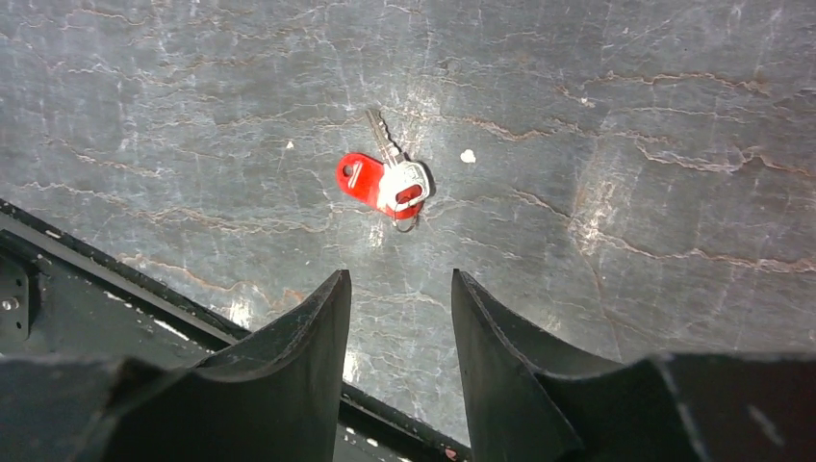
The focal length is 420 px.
Is the shortest distance from the silver key at (406, 173) to the gripper's pointing ray at most 40mm?
(A) No
(B) Yes
(B)
What's the sideways direction that gets the gripper in line with the red tag at (361, 170)?
(A) left
(B) right
(A)
Does a 200mm forward stroke of the gripper leave the fingertips short of the silver key at (406, 173)?
(A) No
(B) Yes
(A)
